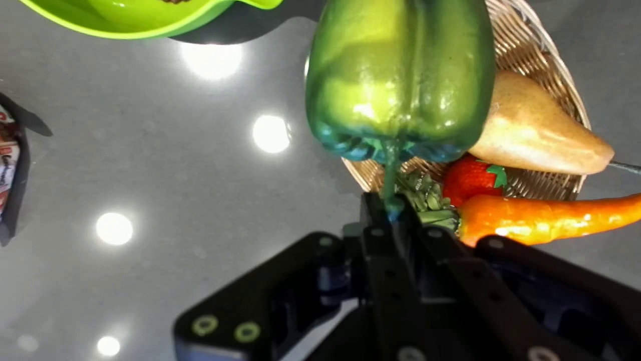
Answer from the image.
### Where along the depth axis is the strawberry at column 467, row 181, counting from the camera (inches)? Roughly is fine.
11

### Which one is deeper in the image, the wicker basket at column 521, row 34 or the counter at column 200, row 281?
counter

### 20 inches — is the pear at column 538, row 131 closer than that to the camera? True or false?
True.

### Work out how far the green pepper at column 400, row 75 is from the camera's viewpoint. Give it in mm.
135

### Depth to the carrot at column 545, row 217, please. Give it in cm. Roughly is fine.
25

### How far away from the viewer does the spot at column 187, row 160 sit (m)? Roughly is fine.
0.34

